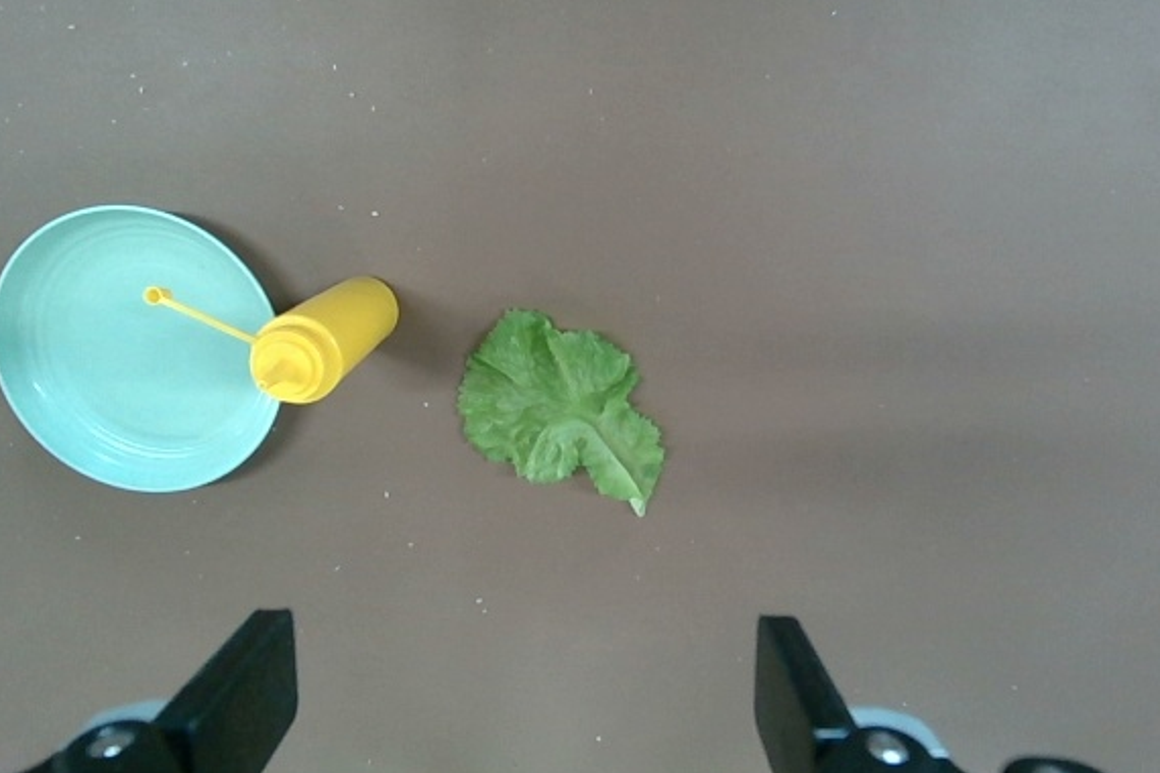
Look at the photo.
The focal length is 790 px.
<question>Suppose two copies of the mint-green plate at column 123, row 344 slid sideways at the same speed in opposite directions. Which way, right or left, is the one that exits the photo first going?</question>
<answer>left</answer>
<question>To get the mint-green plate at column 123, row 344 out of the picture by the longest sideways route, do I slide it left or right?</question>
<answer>right</answer>
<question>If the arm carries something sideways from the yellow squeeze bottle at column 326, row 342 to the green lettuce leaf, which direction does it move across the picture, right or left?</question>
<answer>right</answer>
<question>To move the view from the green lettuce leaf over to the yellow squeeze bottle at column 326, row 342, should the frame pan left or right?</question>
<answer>left</answer>
